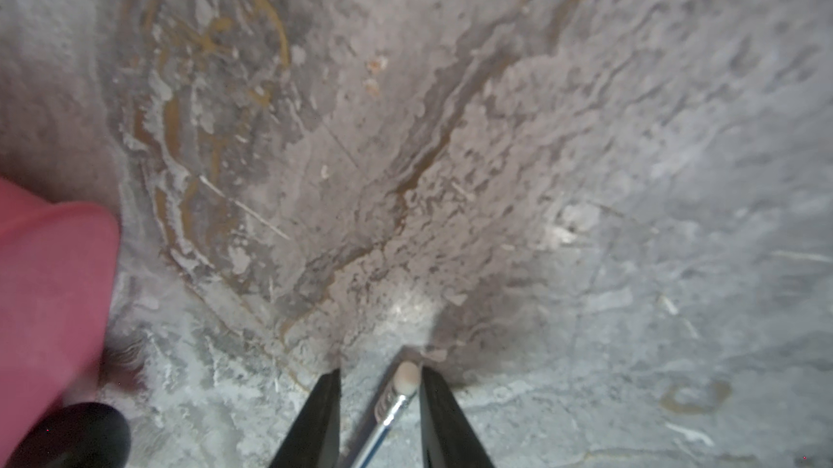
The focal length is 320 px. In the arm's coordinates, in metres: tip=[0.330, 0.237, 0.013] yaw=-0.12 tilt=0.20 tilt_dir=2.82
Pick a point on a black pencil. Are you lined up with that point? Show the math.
Black pencil: pixel (392, 404)
Where the gripper would land: (386, 385)
Gap right in the picture ≈ 0.002 m
Gap up in the picture ≈ -0.007 m
Picture right, in the arm's axes = (cos(yaw), sin(yaw)) = (cos(-0.12), sin(-0.12)) = (0.993, -0.120)
Picture up, in the arm's axes = (-sin(yaw), cos(yaw)) = (0.120, 0.993)
Move = gap right × picture right + gap up × picture up = 0.002 × (0.993, -0.120) + (-0.007) × (0.120, 0.993) = (0.001, -0.007) m
New position = tip + move = (0.330, 0.237) + (0.001, -0.007) = (0.331, 0.230) m
Length of the move = √(0.001² + (-0.007)²) = 0.007 m
Lined up (within 0.02 m)? 0.007 < 0.02, so yes
